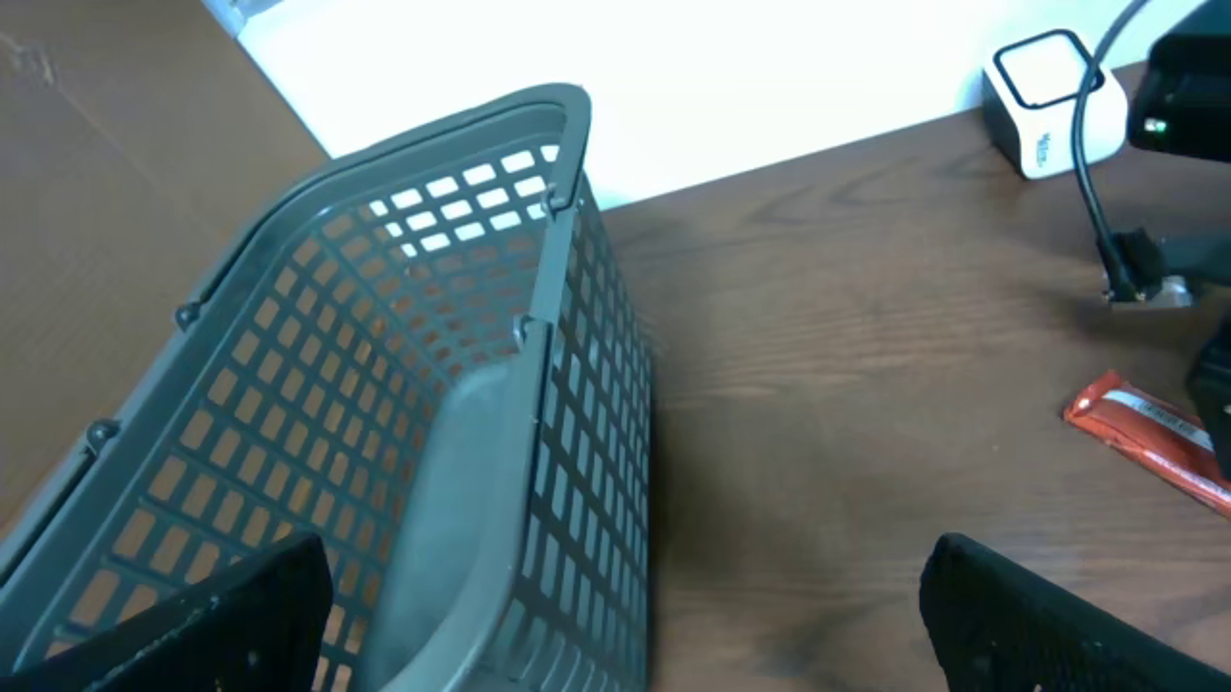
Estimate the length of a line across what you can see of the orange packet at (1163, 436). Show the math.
Physical size: about 4.2 cm
Edge pixels: (1146, 466), (1180, 410)
Size in the image = sqrt((1180 - 1146)^2 + (466 - 410)^2) = 66 px
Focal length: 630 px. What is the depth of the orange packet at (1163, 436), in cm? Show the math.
Depth = focal length * physical size / size in the image = 630 * 4.2 / 66 = 40.1 cm
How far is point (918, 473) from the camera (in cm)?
45.1
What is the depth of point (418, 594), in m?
0.53
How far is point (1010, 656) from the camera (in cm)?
7.6
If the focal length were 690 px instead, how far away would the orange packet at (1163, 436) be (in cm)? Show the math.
Depth = focal length * physical size / size in the image = 690 * 4.2 / 66 = 43.9 cm
